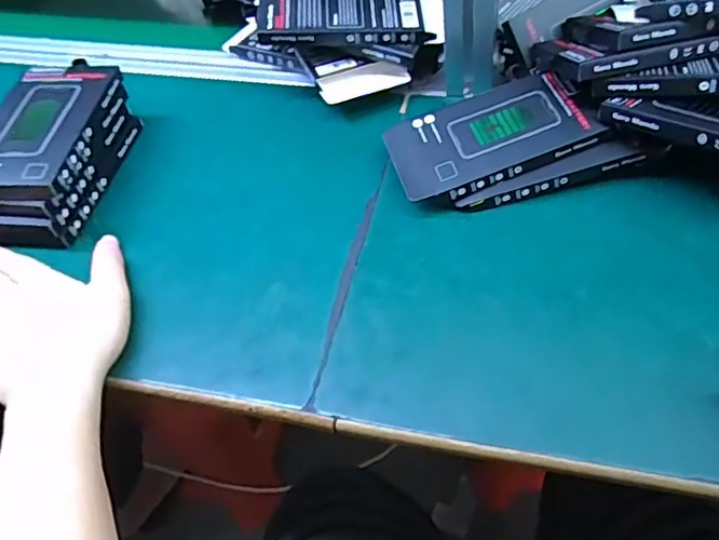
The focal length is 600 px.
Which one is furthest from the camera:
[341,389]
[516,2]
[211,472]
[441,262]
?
[211,472]

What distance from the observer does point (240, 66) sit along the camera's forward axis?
576 mm

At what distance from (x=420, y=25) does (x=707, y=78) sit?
22.1cm

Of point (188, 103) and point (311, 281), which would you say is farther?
point (188, 103)

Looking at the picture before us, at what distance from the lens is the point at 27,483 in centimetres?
32.8

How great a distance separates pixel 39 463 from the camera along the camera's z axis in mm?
332

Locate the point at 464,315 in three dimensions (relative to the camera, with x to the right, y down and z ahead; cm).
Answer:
(7.0, 3.0, 39.0)

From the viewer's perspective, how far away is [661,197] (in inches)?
16.71

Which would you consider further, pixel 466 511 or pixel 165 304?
pixel 466 511

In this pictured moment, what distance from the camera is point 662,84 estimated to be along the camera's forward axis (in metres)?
0.397

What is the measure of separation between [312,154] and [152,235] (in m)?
0.137

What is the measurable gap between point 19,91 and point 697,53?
1.684 feet

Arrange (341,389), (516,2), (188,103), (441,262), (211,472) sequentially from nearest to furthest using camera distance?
(341,389)
(441,262)
(516,2)
(188,103)
(211,472)

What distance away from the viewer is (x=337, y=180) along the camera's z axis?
47.2 cm

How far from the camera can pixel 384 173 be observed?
18.26 inches

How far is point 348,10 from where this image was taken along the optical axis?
49.0cm

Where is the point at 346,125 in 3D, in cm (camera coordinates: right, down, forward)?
(-1.0, -12.2, 50.7)

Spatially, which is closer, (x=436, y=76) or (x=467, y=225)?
(x=467, y=225)

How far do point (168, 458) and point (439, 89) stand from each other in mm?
668

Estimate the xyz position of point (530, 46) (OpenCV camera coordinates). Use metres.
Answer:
(0.136, -0.178, 0.462)

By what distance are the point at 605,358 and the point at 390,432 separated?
0.462ft

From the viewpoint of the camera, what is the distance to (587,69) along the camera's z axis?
39.8 cm

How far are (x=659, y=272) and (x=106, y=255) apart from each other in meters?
0.381
